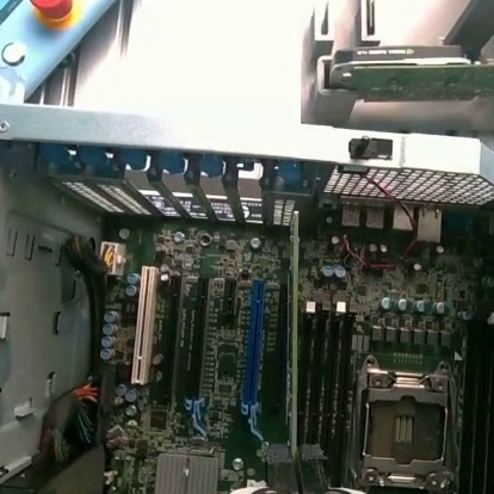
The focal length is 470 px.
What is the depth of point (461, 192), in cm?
30.0
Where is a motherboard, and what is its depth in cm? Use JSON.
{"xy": [207, 341], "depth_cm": 35.3}
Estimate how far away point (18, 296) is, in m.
0.250
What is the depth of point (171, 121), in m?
0.212
